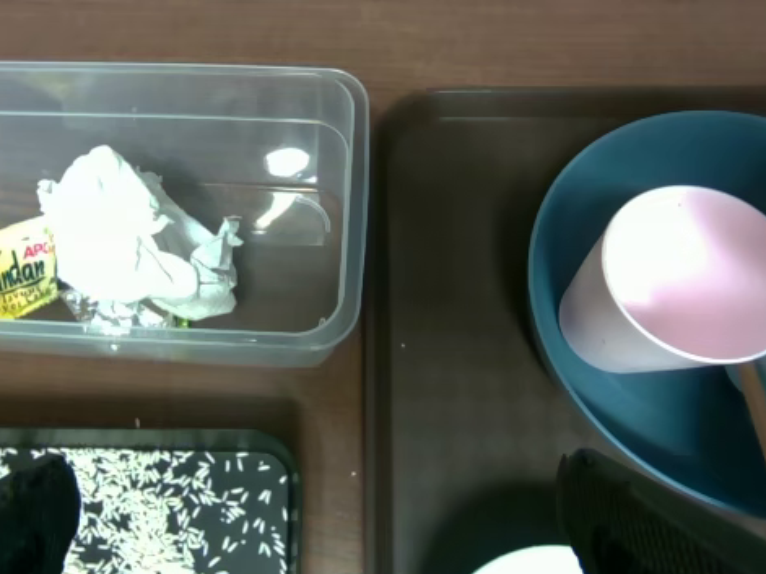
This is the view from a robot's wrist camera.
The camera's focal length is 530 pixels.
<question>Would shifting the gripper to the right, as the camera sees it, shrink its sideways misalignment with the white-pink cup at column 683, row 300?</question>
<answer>Yes.</answer>
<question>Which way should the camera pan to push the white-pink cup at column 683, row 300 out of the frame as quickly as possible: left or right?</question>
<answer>Left.</answer>
